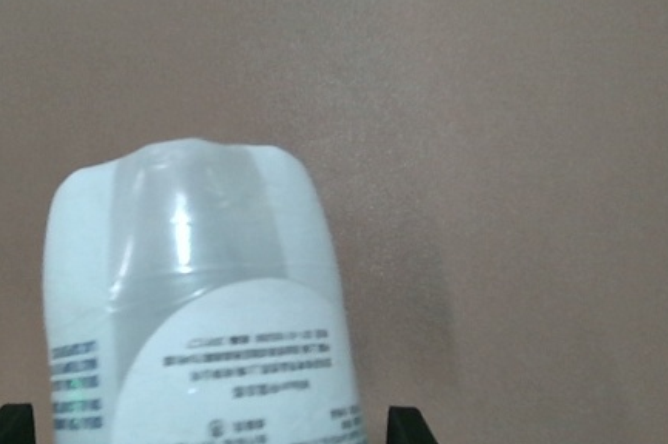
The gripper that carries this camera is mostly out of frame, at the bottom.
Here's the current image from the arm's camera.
[INFO] distance, fingertips to the can at pixel 207,380: 60 millimetres.
